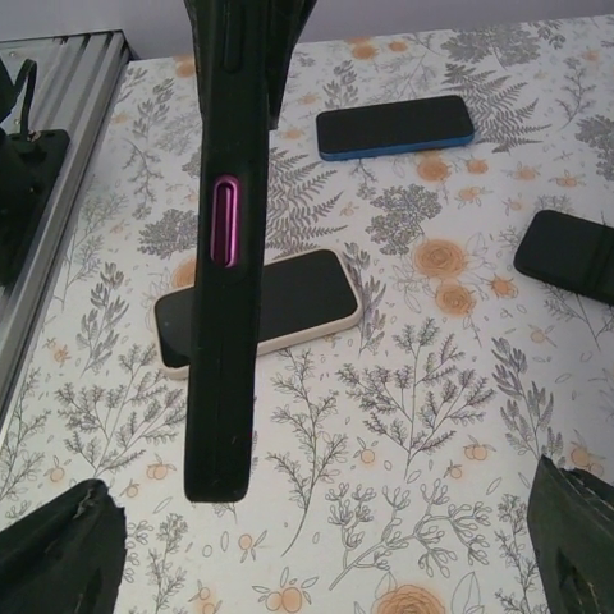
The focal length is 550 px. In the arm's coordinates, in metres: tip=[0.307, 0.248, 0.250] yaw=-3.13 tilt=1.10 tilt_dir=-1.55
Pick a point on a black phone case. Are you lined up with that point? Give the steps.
Black phone case: at (220, 384)
Going straight down, the gripper lands: below the picture
Offset right in the picture ≈ -0.020 m
Offset up in the picture ≈ 0.018 m
Picture right, in the arm's axes = (cos(yaw), sin(yaw)) = (cos(-3.13), sin(-3.13)) = (-1.000, -0.012)
Picture up, in the arm's axes = (-sin(yaw), cos(yaw)) = (0.012, -1.000)
Move = offset right × picture right + offset up × picture up = -0.020 × (-1.000, -0.012) + 0.018 × (0.012, -1.000) = (0.020, -0.018) m
Target = tip + move = (0.307, 0.248) + (0.020, -0.018) = (0.327, 0.230) m
Distance to move = √(0.020² + (-0.018)²) = 0.027 m
Lined up (within 0.02 m)? 0.027 ≥ 0.02, so no
